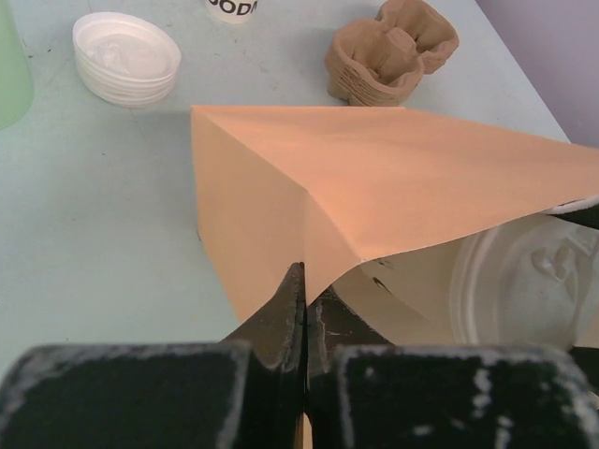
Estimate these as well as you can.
What's the distance to the spot at pixel (486, 97) from the camera position?
=> 0.619 m
What's the distance to the spot at pixel (42, 420) from the camera position?
=> 0.030 m
What's the distance to the spot at pixel (592, 34) from the camera position?
=> 0.653 m
What's the distance to the spot at pixel (401, 88) from the camera position?
=> 0.442 m
